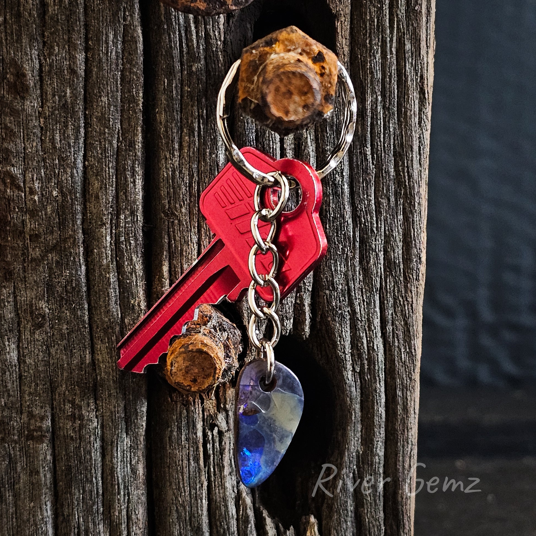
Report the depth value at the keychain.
0.17 m.
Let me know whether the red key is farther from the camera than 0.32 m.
No.
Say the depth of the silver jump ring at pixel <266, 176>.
0.17 m.
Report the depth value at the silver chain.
0.17 m.
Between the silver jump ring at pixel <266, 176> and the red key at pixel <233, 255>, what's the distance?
0.02 m.
